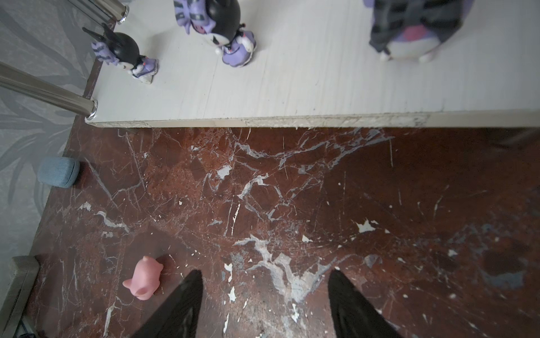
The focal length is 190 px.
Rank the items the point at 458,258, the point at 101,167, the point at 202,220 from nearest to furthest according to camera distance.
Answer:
the point at 458,258 → the point at 202,220 → the point at 101,167

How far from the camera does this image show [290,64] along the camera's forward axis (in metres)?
0.139

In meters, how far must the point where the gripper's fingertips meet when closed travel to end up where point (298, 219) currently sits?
0.091

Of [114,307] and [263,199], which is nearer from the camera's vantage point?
[263,199]

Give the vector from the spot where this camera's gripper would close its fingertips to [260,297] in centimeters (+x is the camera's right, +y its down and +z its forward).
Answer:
(-0.1, 6.1, 8.5)

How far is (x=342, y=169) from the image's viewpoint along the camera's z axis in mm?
170

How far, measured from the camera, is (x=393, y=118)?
0.342 ft

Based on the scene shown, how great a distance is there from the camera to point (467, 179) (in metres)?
0.131

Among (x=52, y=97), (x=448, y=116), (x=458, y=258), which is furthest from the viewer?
(x=52, y=97)

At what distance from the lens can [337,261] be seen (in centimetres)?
15.7

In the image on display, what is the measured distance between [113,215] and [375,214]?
1.279 ft

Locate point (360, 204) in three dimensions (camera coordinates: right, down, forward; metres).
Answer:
(0.081, 0.027, 0.157)

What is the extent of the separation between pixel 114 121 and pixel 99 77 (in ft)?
0.396

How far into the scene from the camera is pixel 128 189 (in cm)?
32.1

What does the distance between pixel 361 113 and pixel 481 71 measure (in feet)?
0.167

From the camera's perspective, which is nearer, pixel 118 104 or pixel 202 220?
pixel 202 220

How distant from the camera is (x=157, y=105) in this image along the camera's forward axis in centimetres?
21.2

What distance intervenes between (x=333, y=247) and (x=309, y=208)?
0.036 meters

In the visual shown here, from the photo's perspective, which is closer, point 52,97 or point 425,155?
point 425,155

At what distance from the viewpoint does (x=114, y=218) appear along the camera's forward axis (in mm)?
323

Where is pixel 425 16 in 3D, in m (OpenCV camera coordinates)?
(0.062, -0.054, 0.072)

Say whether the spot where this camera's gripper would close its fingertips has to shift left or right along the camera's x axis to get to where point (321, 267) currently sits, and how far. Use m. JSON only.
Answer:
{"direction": "right", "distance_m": 0.051}

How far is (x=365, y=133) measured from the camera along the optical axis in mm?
167

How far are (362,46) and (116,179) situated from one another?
0.409 metres

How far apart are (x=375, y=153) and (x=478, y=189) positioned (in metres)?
0.064

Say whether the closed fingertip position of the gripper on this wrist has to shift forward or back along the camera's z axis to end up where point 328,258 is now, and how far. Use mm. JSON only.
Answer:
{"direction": "forward", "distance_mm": 66}

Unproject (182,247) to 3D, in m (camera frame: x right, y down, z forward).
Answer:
(-0.100, 0.090, 0.238)
